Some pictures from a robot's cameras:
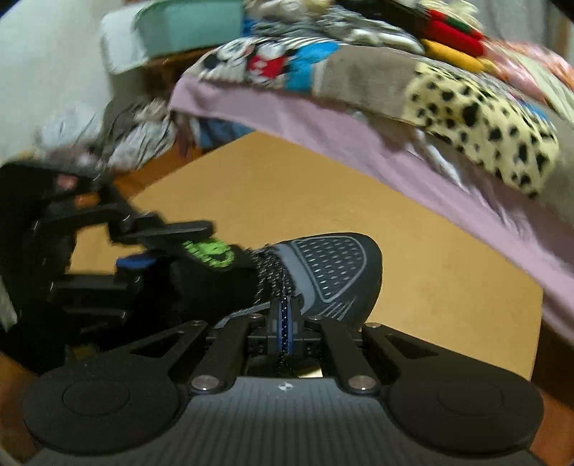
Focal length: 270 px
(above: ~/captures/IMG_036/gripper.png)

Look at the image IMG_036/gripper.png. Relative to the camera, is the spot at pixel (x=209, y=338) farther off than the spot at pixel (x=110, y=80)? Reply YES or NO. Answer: NO
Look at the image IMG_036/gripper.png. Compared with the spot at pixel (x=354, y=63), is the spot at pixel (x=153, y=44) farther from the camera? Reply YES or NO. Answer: YES
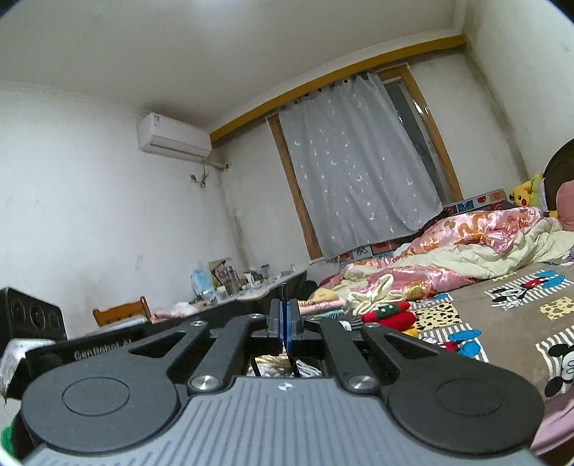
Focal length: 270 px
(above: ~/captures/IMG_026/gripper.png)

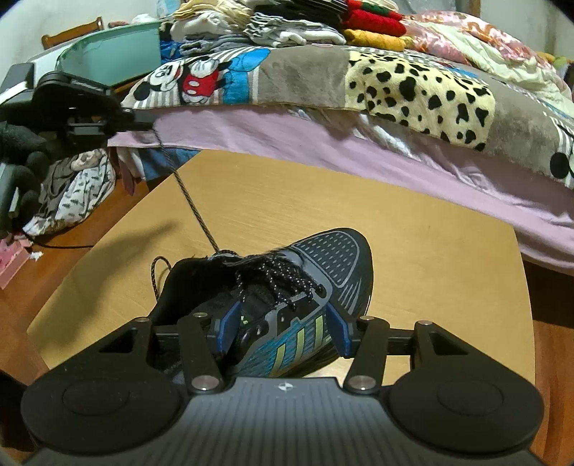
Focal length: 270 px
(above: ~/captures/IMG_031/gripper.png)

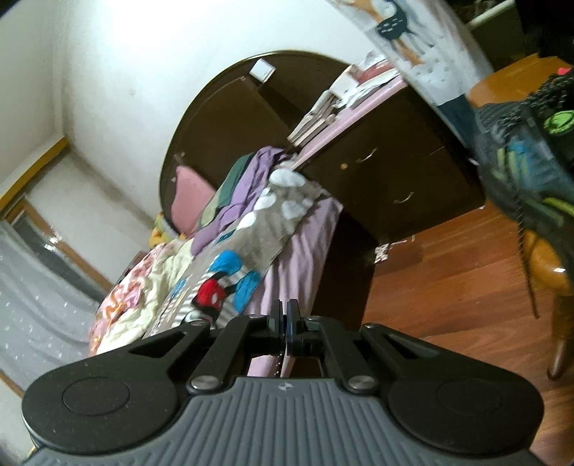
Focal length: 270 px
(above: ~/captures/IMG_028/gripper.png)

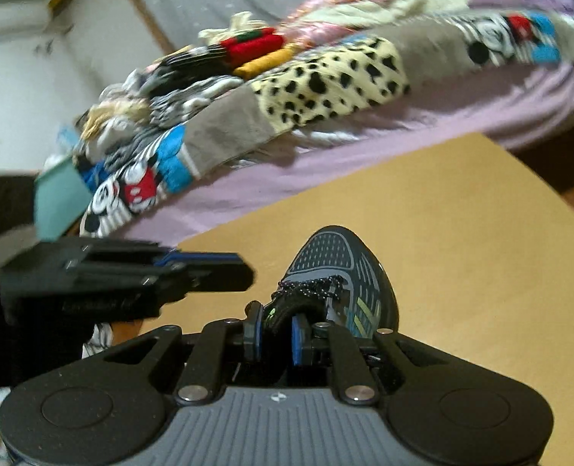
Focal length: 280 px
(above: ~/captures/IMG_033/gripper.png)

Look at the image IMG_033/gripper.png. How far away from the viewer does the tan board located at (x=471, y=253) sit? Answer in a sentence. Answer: The distance between the lens and the tan board located at (x=471, y=253) is 25.2 cm.
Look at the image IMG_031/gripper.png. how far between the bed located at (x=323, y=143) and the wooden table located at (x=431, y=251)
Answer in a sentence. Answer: As the crow flies, the bed located at (x=323, y=143) to the wooden table located at (x=431, y=251) is 29.5 cm.
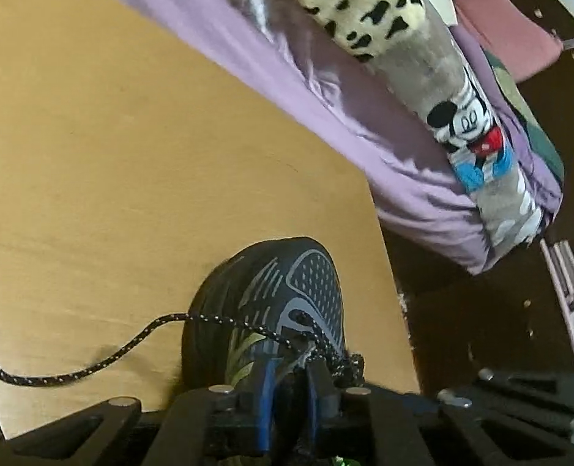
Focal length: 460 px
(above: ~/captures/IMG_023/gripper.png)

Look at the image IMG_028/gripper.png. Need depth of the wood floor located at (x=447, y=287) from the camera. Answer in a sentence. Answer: The wood floor located at (x=447, y=287) appears at a camera distance of 63.8 cm.
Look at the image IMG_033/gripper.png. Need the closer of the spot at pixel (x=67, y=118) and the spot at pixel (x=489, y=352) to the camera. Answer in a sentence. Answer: Weighing the spot at pixel (x=67, y=118) against the spot at pixel (x=489, y=352) for camera distance, the nearer is the spot at pixel (x=489, y=352).
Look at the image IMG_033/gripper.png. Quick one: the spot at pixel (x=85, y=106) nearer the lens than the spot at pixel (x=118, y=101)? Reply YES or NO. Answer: NO
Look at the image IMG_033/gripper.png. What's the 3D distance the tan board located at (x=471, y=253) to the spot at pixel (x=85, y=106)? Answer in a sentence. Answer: The 3D distance between the tan board located at (x=471, y=253) and the spot at pixel (x=85, y=106) comes to 269.8 cm.
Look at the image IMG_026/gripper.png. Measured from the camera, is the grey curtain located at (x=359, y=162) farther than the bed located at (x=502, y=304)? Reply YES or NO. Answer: YES
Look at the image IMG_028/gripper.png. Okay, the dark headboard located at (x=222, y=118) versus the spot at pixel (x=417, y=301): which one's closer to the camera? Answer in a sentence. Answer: Between the spot at pixel (x=417, y=301) and the dark headboard located at (x=222, y=118), the nearer to the camera turns out to be the spot at pixel (x=417, y=301).
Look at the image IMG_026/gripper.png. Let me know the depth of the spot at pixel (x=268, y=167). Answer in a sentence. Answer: The spot at pixel (x=268, y=167) appears at a camera distance of 271.3 cm.
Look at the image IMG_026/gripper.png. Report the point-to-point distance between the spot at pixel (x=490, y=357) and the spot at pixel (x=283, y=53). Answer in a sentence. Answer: Between the spot at pixel (x=490, y=357) and the spot at pixel (x=283, y=53), the distance is 244.9 cm.
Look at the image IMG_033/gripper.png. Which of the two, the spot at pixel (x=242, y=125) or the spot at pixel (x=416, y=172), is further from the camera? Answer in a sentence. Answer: When the spot at pixel (x=242, y=125) and the spot at pixel (x=416, y=172) are compared by camera distance, the farther is the spot at pixel (x=242, y=125).
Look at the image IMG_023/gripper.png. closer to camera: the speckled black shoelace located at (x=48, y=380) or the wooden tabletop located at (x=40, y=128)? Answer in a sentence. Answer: In the depth comparison of the speckled black shoelace located at (x=48, y=380) and the wooden tabletop located at (x=40, y=128), the closer one is the speckled black shoelace.
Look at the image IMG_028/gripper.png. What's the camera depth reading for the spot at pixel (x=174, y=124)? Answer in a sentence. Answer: The picture puts the spot at pixel (x=174, y=124) at a depth of 138.6 cm.
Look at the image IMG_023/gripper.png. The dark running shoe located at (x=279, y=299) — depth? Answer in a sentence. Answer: The distance between the camera and the dark running shoe located at (x=279, y=299) comes out to 24.0 cm.
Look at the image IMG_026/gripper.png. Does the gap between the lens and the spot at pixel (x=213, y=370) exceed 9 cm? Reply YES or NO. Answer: NO
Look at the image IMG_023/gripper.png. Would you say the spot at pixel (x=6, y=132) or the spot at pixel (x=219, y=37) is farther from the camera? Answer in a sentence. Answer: Looking at the spot at pixel (x=6, y=132) and the spot at pixel (x=219, y=37), the one further back is the spot at pixel (x=219, y=37).
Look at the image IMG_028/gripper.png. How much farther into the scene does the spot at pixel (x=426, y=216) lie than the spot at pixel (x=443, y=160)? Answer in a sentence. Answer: The spot at pixel (x=426, y=216) is farther from the camera than the spot at pixel (x=443, y=160) by 18.5 cm.
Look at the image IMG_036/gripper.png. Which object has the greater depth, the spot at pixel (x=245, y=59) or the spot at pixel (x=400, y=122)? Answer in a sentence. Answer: Looking at the spot at pixel (x=245, y=59) and the spot at pixel (x=400, y=122), the one further back is the spot at pixel (x=245, y=59).
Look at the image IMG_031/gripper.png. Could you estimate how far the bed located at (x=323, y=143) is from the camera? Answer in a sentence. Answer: The camera is separated from the bed located at (x=323, y=143) by 49.5 cm.
